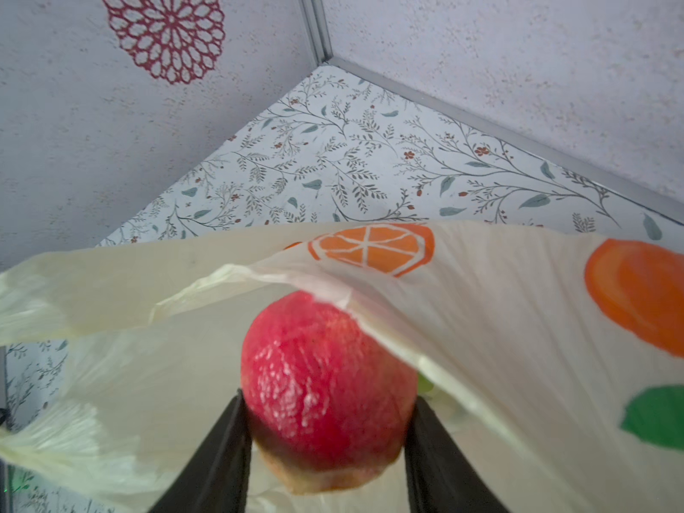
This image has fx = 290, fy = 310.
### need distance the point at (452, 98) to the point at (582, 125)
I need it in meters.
around 0.176 m

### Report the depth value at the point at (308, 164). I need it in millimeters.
around 452 mm

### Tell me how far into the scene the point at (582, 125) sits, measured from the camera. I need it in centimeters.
around 35.3 cm

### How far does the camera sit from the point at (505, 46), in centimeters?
around 35.7 cm

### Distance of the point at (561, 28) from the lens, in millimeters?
around 308 mm

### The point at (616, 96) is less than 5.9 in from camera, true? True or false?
false

